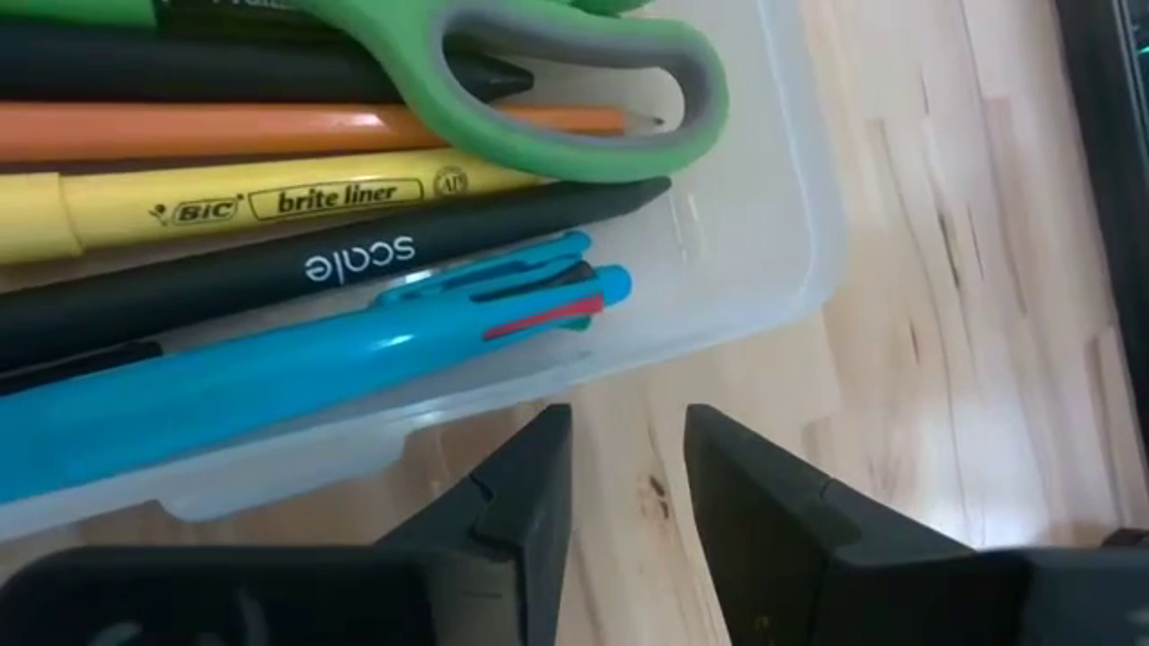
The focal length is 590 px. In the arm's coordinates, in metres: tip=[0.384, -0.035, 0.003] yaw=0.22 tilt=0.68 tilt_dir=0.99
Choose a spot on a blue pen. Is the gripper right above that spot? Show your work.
Blue pen: pixel (307, 359)
Spot straight below the gripper: (575, 420)
Offset right in the image ≈ -0.055 m
Offset up in the image ≈ 0.011 m
Image right, in the arm's axes = (cos(yaw), sin(yaw)) = (cos(0.22), sin(0.22)) = (0.976, 0.218)
Image up, in the arm's axes = (-sin(yaw), cos(yaw)) = (-0.218, 0.976)
Move = offset right × image right + offset up × image up = -0.055 × (0.976, 0.218) + 0.011 × (-0.218, 0.976) = (-0.056, -0.001) m
New position = tip + move = (0.384, -0.035) + (-0.056, -0.001) = (0.328, -0.036) m
Distance to move = √((-0.056)² + (-0.001)²) = 0.056 m
Lined up (within 0.02 m)? 0.056 ≥ 0.02, so no
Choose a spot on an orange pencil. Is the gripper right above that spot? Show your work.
Orange pencil: pixel (214, 131)
Spot straight below the gripper: (575, 420)
Offset right in the image ≈ -0.069 m
Offset up in the image ≈ 0.046 m
Image right, in the arm's axes = (cos(yaw), sin(yaw)) = (cos(0.22), sin(0.22)) = (0.976, 0.218)
Image up, in the arm's axes = (-sin(yaw), cos(yaw)) = (-0.218, 0.976)
Move = offset right × image right + offset up × image up = -0.069 × (0.976, 0.218) + 0.046 × (-0.218, 0.976) = (-0.077, 0.030) m
New position = tip + move = (0.384, -0.035) + (-0.077, 0.030) = (0.307, -0.005) m
Distance to move = √((-0.077)² + 0.030²) = 0.083 m
Lined up (within 0.02 m)? 0.083 ≥ 0.02, so no
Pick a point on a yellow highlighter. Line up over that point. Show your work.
Yellow highlighter: pixel (270, 203)
Spot straight below the gripper: (575, 420)
Offset right in the image ≈ -0.061 m
Offset up in the image ≈ 0.035 m
Image right, in the arm's axes = (cos(yaw), sin(yaw)) = (cos(0.22), sin(0.22)) = (0.976, 0.218)
Image up, in the arm's axes = (-sin(yaw), cos(yaw)) = (-0.218, 0.976)
Move = offset right × image right + offset up × image up = -0.061 × (0.976, 0.218) + 0.035 × (-0.218, 0.976) = (-0.067, 0.021) m
New position = tip + move = (0.384, -0.035) + (-0.067, 0.021) = (0.317, -0.014) m
Distance to move = √((-0.067)² + 0.021²) = 0.070 m
Lined up before the move (within 0.02 m)? 0.070 ≥ 0.02, so no
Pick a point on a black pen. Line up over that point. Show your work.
Black pen: pixel (342, 261)
Spot straight below the gripper: (575, 420)
Offset right in the image ≈ -0.050 m
Offset up in the image ≈ 0.028 m
Image right, in the arm's axes = (cos(yaw), sin(yaw)) = (cos(0.22), sin(0.22)) = (0.976, 0.218)
Image up, in the arm's axes = (-sin(yaw), cos(yaw)) = (-0.218, 0.976)
Move = offset right × image right + offset up × image up = -0.050 × (0.976, 0.218) + 0.028 × (-0.218, 0.976) = (-0.055, 0.016) m
New position = tip + move = (0.384, -0.035) + (-0.055, 0.016) = (0.329, -0.019) m
Distance to move = √((-0.055)² + 0.016²) = 0.057 m
Lined up before the move (within 0.02 m)? 0.057 ≥ 0.02, so no
